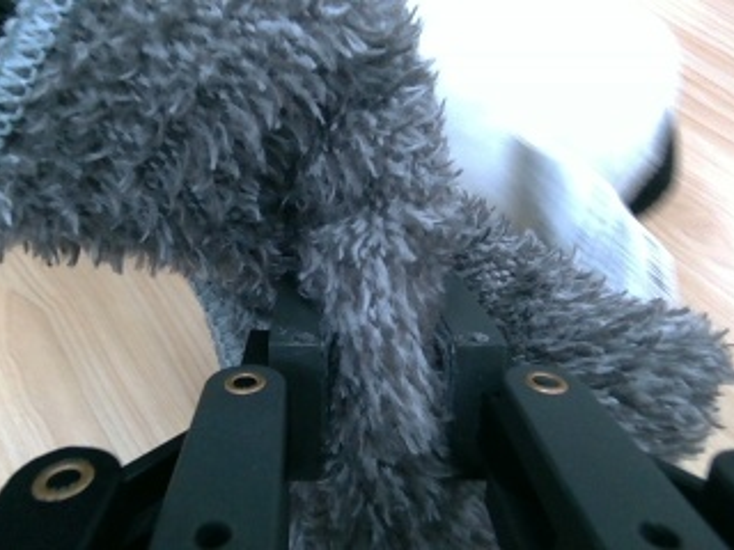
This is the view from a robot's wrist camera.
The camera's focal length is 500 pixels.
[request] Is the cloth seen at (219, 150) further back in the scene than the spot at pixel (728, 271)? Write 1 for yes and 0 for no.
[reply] 0
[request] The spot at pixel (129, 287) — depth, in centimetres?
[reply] 23.8 cm.
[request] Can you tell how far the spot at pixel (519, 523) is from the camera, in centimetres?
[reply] 6.5 cm.
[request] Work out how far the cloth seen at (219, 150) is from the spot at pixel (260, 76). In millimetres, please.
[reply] 14 mm.
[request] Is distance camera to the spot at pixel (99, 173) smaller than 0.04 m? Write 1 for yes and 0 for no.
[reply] 0
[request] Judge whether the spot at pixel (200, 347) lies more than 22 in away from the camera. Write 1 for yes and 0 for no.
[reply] 0
